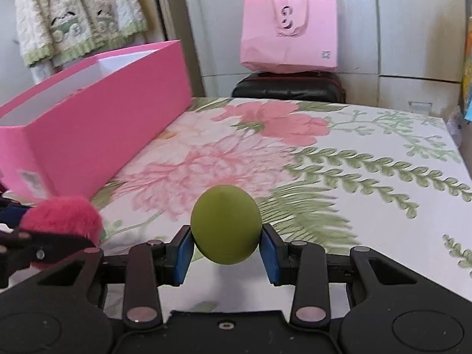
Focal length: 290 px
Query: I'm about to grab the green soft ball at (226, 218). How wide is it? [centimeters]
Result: 3.3 centimeters
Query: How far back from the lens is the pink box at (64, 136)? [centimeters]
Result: 24.8 centimeters
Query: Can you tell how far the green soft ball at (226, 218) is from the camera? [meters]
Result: 0.124 meters
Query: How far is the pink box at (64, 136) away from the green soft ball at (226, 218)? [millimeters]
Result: 207 millimeters
